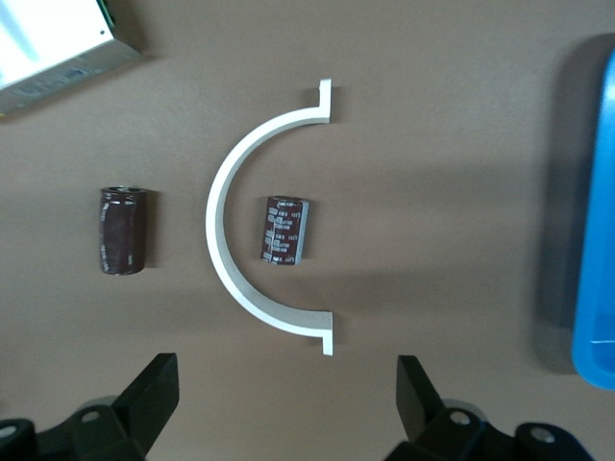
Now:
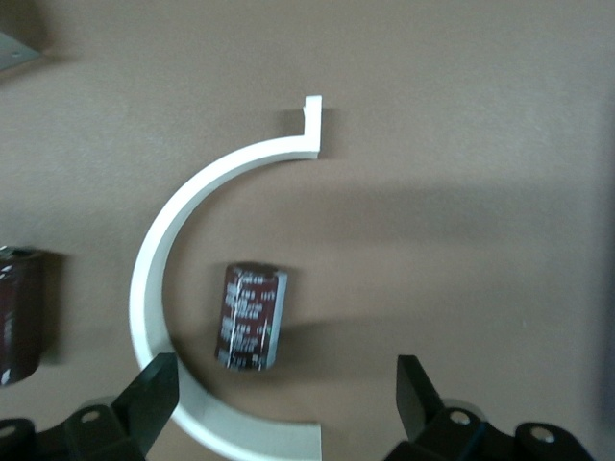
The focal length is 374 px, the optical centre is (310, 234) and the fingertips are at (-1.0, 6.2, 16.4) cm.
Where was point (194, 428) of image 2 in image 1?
[247, 304]
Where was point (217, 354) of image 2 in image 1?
[263, 255]
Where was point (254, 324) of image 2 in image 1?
[286, 233]
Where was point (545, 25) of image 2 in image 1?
[496, 21]
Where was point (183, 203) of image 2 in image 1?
[239, 154]
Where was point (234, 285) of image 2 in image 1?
[274, 208]
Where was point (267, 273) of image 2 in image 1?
[295, 200]
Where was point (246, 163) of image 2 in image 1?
[280, 127]
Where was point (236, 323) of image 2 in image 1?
[275, 233]
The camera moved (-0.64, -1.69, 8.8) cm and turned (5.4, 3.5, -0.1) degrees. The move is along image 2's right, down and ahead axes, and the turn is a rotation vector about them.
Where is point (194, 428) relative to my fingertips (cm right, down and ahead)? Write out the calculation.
Match in image 1: (247, 304)
Lens distortion: small
Corrected for the turn = (247, 304) rotated by (-5.4, -3.5, 0.1) degrees = (221, 342)
Shift in y = 342 - 428 = -86 px
Pixels from centre = 342 - 234 = 108 px
Depth = (focal length · move down - pixels from centre · move ahead) / shift = (374 · (-1.69) - 108 · 8.8) / (-86) = (-632.06 - 950.4) / (-86) = -1582.46 / (-86) = 18.4 cm
Right of the camera ≈ -5.8 cm
Down from the camera ≈ 9.7 cm
Offset = (right, down, depth) - fingertips = (-5.8, 9.7, 18.4) - (-1.0, 6.2, 16.4) = (-4.8, 3.5, 2.0) cm
Would the fingertips close on that exact spot? no
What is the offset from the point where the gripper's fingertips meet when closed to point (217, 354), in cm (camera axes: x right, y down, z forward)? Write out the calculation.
Match in image 1: (263, 255)
Lens distortion: small
Corrected for the turn = (263, 255) rotated by (-5.4, -3.5, 0.1) degrees = (239, 291)
Shift in y = 291 - 354 = -63 px
Pixels from centre = 291 - 234 = 57 px
Depth = (focal length · move down - pixels from centre · move ahead) / shift = (374 · (-1.69) - 57 · 8.8) / (-63) = (-632.06 - 501.6) / (-63) = -1133.66 / (-63) = 18.0 cm
Right of the camera = (x - centre x) · depth / focal length = (217 - 310) · 18.0 / 374 = -4.5 cm
Down from the camera = (y - centre y) · depth / focal length = (354 - 234) · 18.0 / 374 = 5.8 cm
Offset = (right, down, depth) - fingertips = (-4.5, 5.8, 18.0) - (-1.0, 6.2, 16.4) = (-3.5, -0.4, 1.6) cm
Would the fingertips close on that exact spot? no
